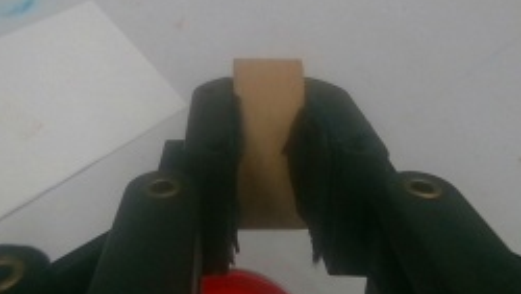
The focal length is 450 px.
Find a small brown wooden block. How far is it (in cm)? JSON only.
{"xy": [269, 136], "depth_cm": 9.7}
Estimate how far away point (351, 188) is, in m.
0.08
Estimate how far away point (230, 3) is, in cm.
32.0
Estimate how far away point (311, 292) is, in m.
0.21
